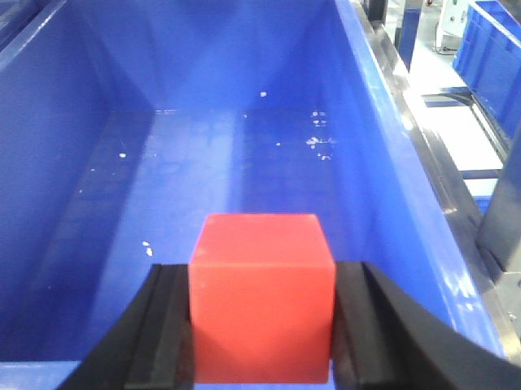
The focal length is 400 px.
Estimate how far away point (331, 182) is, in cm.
47.9
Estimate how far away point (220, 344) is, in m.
0.099
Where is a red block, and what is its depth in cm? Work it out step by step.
Pixel: (261, 268)
Edge pixels: (190, 299), (333, 299)
Span in the image = 333 − 190 = 143 px
True span ≈ 3.4 cm
Distance from the camera = focal length × true span ÷ span in the image = 400 × 3.4 ÷ 143 = 9.5 cm
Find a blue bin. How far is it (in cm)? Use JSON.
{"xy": [487, 61], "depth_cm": 85.3}
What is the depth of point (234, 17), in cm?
50.9
